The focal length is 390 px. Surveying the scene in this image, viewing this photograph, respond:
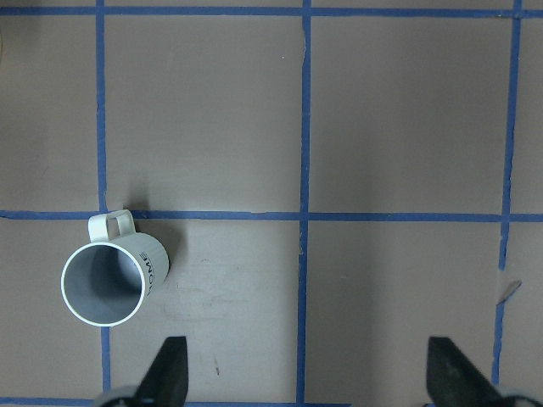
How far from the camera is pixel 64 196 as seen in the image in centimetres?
47.0

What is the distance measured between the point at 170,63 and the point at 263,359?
14.59 inches

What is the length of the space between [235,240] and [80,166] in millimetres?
204

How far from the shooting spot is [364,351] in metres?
0.481

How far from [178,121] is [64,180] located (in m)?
0.154

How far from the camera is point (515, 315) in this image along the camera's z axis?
0.476 meters

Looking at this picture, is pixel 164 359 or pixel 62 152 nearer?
pixel 164 359

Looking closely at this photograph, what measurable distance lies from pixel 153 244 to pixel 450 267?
35.1 cm

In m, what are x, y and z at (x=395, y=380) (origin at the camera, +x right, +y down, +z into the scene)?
(0.150, 0.216, 0.483)

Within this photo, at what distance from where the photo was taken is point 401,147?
46.2 centimetres

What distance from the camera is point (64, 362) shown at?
48.5cm

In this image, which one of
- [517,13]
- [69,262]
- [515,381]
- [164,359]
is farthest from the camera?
[515,381]

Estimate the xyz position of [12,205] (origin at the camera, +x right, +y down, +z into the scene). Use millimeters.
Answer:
(-314, 1, 471)

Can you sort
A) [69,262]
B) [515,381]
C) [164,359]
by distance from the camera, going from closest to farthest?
[164,359] < [69,262] < [515,381]

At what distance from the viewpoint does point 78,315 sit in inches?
15.25

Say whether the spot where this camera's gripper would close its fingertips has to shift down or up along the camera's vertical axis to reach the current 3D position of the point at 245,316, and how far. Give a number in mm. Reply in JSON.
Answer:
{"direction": "down", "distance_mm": 78}

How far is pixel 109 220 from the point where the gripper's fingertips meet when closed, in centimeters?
30.4

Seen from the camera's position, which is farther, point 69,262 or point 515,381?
point 515,381

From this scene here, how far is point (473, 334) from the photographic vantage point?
47.8 cm

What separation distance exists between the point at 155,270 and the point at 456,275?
350 millimetres

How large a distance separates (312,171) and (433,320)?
233 millimetres

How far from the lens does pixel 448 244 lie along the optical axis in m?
0.470

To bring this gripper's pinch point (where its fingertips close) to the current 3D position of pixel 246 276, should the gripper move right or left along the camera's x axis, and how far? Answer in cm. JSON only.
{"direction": "left", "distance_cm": 4.5}

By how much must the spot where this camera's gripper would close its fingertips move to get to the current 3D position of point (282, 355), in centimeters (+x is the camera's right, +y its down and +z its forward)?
(-0.2, 12.7, 32.2)

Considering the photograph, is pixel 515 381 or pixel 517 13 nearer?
pixel 517 13

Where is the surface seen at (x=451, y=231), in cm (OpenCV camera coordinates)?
(21.2, 3.1, 46.9)

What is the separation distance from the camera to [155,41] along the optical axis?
455 mm
